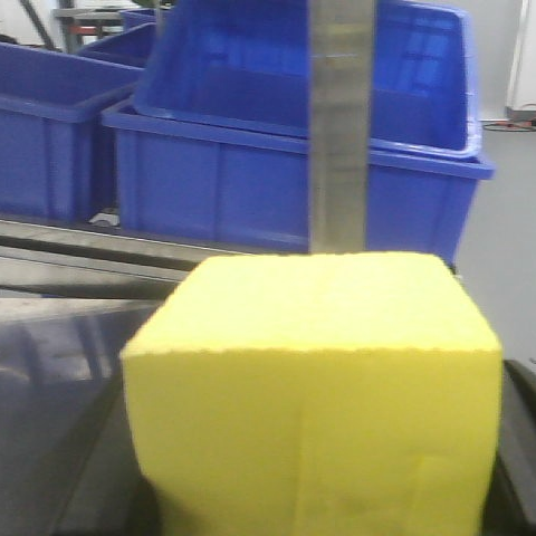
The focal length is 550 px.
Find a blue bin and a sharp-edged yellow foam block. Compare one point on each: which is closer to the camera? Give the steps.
Blue bin: at (35, 144), depth ≈ 66.6 cm
Sharp-edged yellow foam block: at (313, 395), depth ≈ 7.6 cm
Comparison: 7.6 < 66.6
Answer: sharp-edged yellow foam block
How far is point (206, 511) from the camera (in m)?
0.084
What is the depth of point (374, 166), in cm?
65.8
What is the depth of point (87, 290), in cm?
67.2
